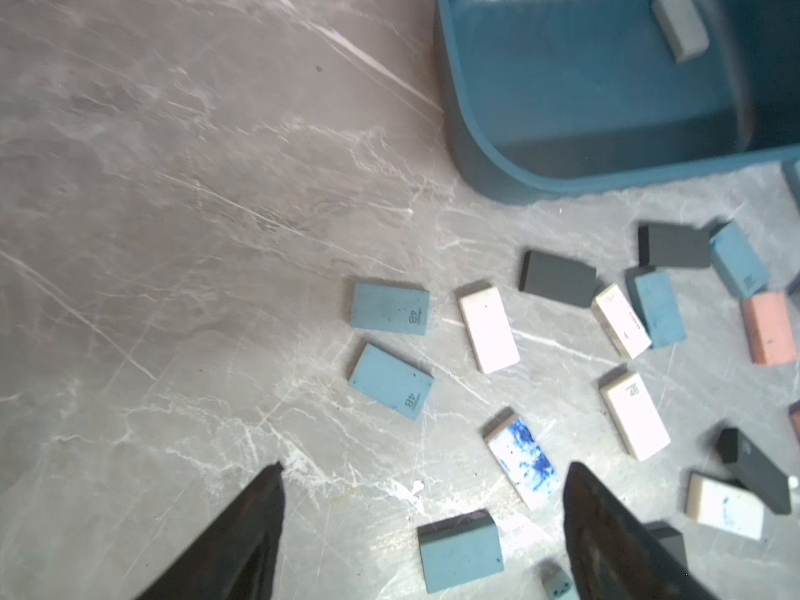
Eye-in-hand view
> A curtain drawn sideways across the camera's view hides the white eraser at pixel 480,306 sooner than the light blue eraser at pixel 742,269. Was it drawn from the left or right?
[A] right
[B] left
[B]
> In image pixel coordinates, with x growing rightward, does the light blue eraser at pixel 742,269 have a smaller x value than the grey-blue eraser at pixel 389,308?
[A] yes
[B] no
[B]
